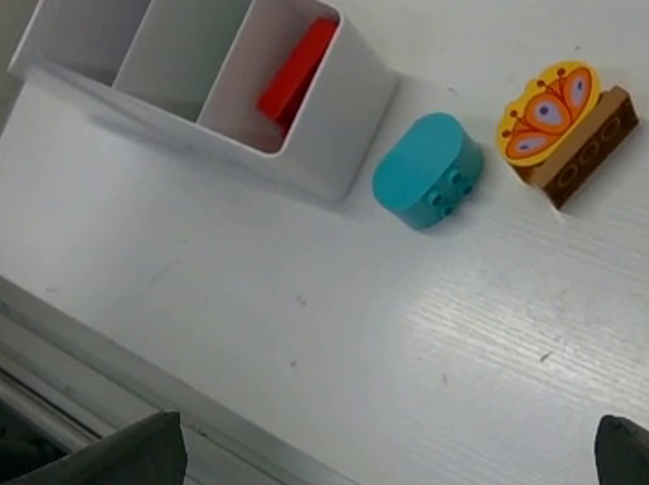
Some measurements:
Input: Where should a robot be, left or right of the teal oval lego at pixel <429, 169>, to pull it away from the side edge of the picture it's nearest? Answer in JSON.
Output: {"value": "left"}
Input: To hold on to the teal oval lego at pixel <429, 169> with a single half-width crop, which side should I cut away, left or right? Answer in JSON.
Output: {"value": "left"}
